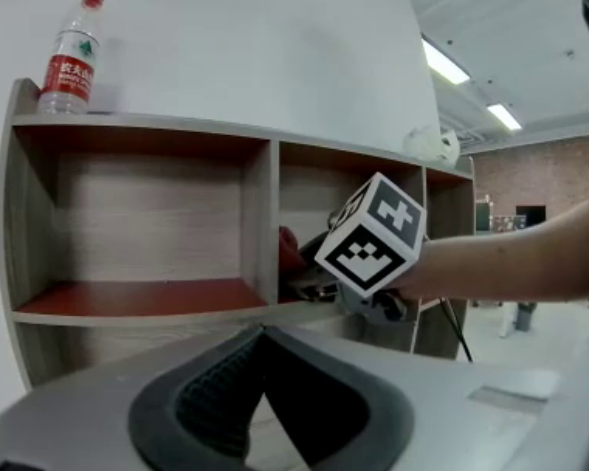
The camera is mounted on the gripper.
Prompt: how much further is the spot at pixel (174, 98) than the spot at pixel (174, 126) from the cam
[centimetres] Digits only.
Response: 10.2

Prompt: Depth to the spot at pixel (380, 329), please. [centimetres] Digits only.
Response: 53.2

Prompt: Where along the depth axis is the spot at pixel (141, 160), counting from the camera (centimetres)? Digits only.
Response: 30.1

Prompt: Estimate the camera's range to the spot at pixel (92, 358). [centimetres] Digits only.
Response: 28.3

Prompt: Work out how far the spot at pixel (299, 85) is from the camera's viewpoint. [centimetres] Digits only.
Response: 42.4

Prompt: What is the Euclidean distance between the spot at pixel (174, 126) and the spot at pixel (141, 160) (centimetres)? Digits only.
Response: 14.0

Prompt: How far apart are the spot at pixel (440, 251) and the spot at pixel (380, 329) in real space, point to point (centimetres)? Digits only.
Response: 37.7

